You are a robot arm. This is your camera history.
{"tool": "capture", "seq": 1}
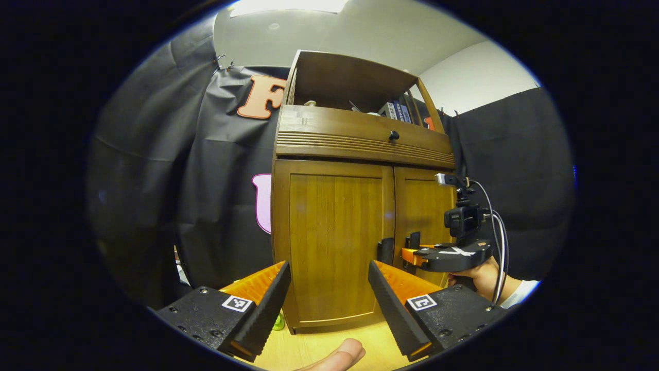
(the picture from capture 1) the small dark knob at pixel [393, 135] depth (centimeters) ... 35.1
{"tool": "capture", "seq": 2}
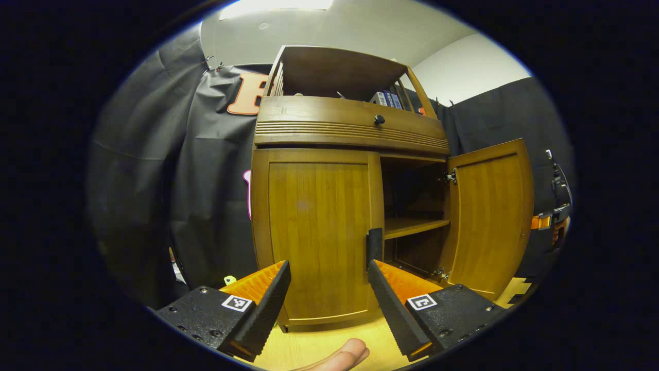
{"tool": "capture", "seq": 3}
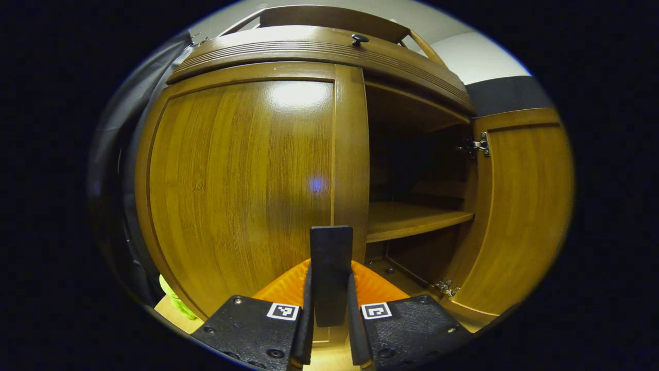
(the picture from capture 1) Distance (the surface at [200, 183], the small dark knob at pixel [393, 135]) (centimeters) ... 66.3
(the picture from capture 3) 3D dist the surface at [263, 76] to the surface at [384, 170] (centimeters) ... 45.4
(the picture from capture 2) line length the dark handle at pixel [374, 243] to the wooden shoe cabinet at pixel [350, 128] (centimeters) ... 27.6
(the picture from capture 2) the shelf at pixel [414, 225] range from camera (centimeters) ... 41.7
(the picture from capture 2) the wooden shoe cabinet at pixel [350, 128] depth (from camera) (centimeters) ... 33.3
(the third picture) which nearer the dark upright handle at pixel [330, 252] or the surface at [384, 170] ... dark upright handle at pixel [330, 252]
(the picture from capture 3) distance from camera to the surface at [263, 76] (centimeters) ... 11.9
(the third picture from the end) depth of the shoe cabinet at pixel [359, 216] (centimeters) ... 34.1
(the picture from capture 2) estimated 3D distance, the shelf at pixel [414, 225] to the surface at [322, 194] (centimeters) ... 30.1
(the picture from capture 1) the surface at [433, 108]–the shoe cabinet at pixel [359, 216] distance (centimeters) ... 56.0
